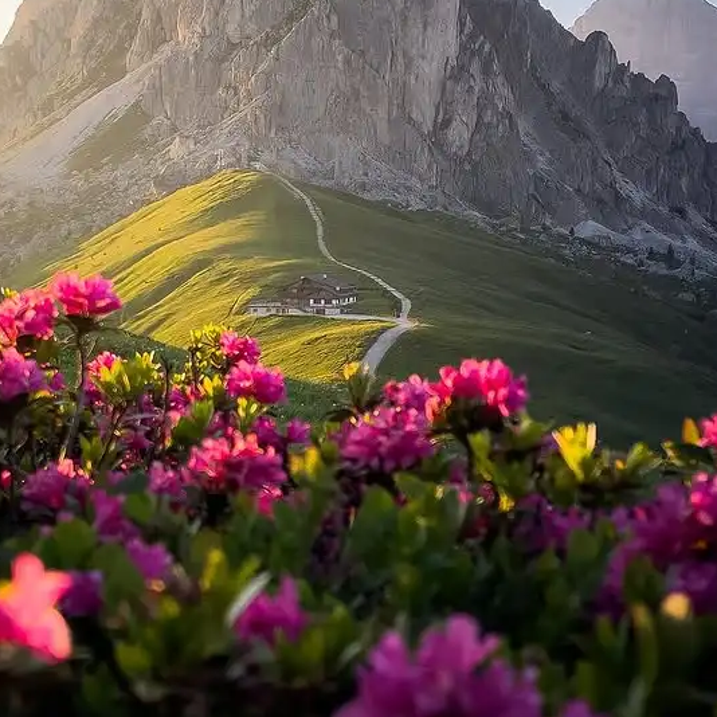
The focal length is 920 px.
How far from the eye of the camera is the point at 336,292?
67.5m

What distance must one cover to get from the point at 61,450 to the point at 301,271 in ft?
223

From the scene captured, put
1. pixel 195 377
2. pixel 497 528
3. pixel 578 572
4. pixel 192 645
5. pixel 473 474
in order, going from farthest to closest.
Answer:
pixel 195 377 → pixel 473 474 → pixel 497 528 → pixel 578 572 → pixel 192 645

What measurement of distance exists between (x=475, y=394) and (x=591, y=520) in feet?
2.24

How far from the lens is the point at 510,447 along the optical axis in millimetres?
3636

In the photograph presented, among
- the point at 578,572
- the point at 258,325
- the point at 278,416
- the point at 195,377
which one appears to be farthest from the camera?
the point at 258,325

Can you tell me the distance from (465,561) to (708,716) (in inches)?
31.4

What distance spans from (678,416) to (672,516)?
53.4m

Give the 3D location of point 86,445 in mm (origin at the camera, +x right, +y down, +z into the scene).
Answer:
(-1397, 447, 4653)

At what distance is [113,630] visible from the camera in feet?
7.04

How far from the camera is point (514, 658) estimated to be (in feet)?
7.54

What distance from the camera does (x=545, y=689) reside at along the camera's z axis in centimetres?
210

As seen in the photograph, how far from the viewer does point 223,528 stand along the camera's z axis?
134 inches

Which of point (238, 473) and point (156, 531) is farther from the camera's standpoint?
point (238, 473)

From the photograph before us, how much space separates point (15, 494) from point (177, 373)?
3.37 m

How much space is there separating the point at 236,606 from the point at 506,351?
52.2m

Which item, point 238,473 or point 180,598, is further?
point 238,473

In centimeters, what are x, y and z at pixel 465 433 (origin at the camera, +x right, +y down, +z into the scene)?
(43, 31, 383)

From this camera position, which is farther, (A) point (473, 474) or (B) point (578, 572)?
(A) point (473, 474)

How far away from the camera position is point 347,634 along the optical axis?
204 centimetres

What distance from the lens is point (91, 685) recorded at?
205cm

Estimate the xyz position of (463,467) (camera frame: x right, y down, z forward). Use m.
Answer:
(0.47, 0.50, 4.22)

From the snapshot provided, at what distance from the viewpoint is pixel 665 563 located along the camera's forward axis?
2.74m
